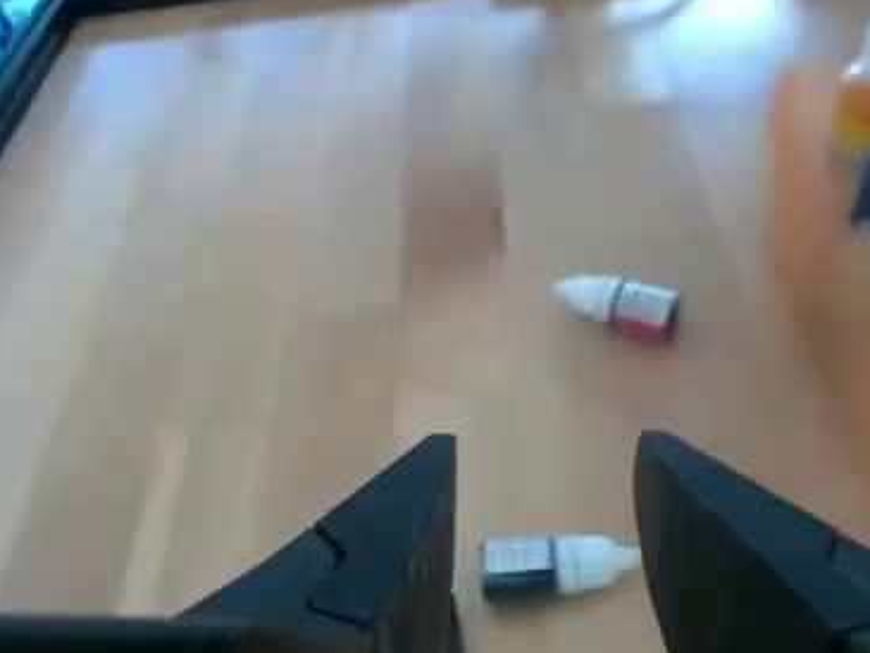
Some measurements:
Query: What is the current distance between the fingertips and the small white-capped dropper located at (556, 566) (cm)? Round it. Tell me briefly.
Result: 13 cm in a straight line.
